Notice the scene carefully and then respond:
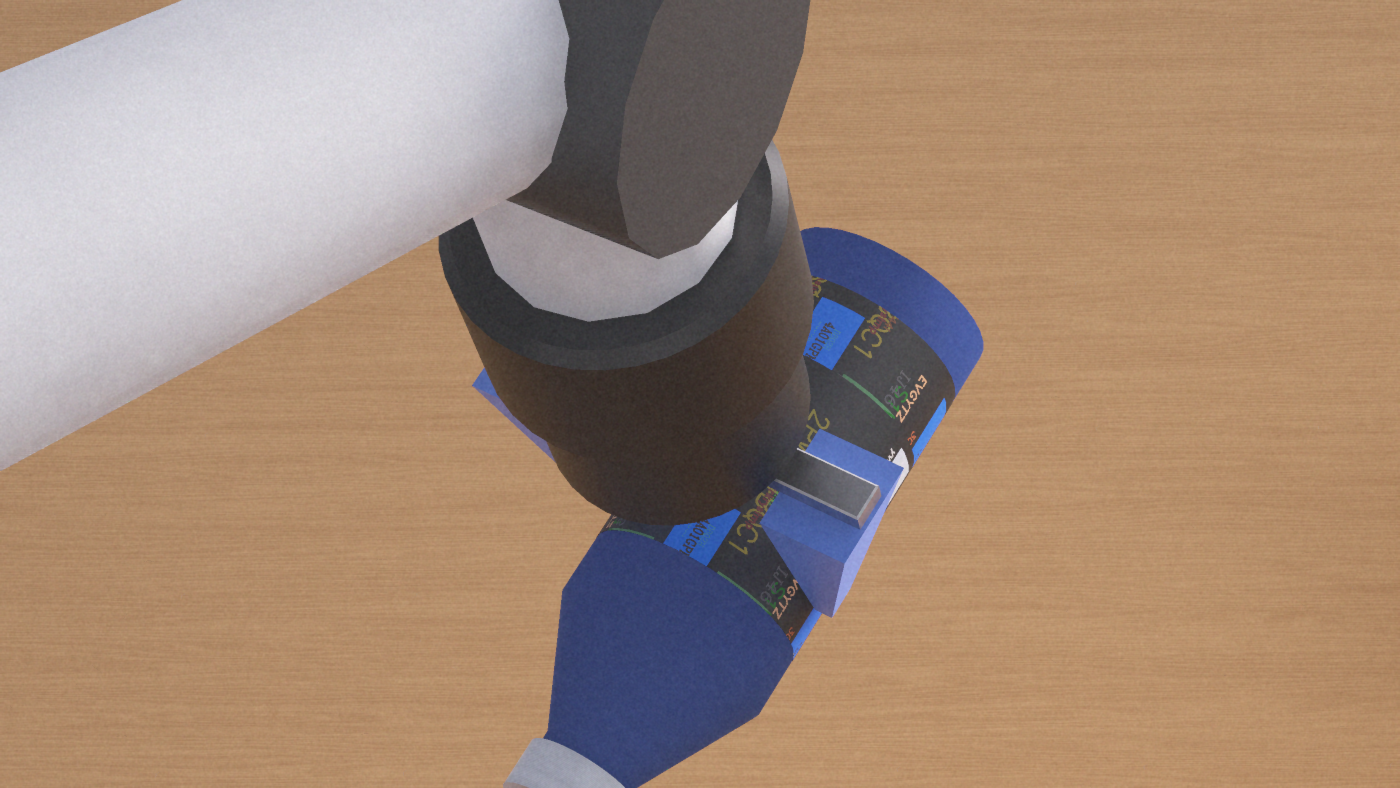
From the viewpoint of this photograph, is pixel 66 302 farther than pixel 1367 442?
No

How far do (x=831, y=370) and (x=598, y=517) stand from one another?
1639mm

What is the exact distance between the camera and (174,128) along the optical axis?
514 millimetres

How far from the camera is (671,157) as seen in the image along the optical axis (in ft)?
2.019

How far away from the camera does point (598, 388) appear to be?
2.259ft

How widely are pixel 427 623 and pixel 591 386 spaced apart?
170.9 centimetres

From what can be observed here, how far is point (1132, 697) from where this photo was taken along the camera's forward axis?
91.65 inches

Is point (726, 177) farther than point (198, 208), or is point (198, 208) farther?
point (726, 177)

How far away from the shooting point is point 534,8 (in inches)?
23.21

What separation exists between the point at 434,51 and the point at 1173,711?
181.4 cm

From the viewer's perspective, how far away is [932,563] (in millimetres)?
2424

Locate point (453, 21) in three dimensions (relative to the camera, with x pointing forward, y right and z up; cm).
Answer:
(57.1, -4.2, 6.4)

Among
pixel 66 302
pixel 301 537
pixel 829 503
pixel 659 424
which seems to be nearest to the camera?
pixel 66 302

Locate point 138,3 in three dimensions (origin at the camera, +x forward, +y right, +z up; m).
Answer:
(2.930, -0.494, 0.343)

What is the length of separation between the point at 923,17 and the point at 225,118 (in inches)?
95.47

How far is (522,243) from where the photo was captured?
2.175 feet

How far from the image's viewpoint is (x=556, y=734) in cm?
80.9

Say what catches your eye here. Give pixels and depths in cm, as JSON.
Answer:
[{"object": "bottle", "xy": [721, 584], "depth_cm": 80.5}]
